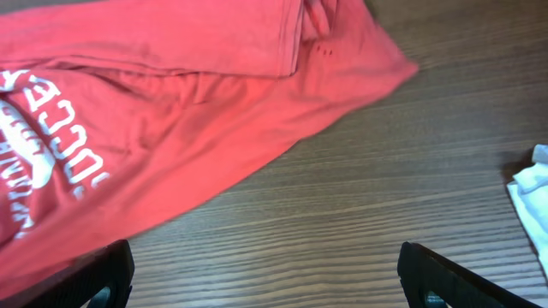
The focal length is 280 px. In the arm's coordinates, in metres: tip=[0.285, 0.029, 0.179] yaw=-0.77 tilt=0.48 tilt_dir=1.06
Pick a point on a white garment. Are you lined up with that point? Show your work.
White garment: pixel (527, 188)
Where the gripper would land: (297, 193)
Gap right in the image: about 0.202 m
Gap up in the image: about 0.011 m
Image right, in the arm's axes = (cos(yaw), sin(yaw)) = (cos(-0.77), sin(-0.77)) = (0.718, -0.696)
Image up, in the arm's axes = (-sin(yaw), cos(yaw)) = (0.696, 0.718)
Move = gap right * image right + gap up * image up = 0.202 * (0.718, -0.696) + 0.011 * (0.696, 0.718) = (0.153, -0.133) m
Goal = tip + move = (0.285, 0.029) + (0.153, -0.133) = (0.438, -0.104) m
Length of the move = sqrt(0.153^2 + (-0.133)^2) = 0.203 m
Lined up (within 0.02 m)? 0.203 >= 0.02, so no
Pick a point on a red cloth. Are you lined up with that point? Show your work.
Red cloth: pixel (138, 129)
Where the gripper would land: (297, 193)
Gap right in the image: about -0.173 m
Gap up in the image: about 0.066 m
Image right, in the arm's axes = (cos(yaw), sin(yaw)) = (cos(-0.77), sin(-0.77)) = (0.718, -0.696)
Image up, in the arm's axes = (-sin(yaw), cos(yaw)) = (0.696, 0.718)
Move = gap right * image right + gap up * image up = -0.173 * (0.718, -0.696) + 0.066 * (0.696, 0.718) = (-0.078, 0.168) m
Goal = tip + move = (0.285, 0.029) + (-0.078, 0.168) = (0.207, 0.197) m
Length of the move = sqrt((-0.078)^2 + 0.168^2) = 0.185 m
Lined up (within 0.02 m)? 0.185 >= 0.02, so no
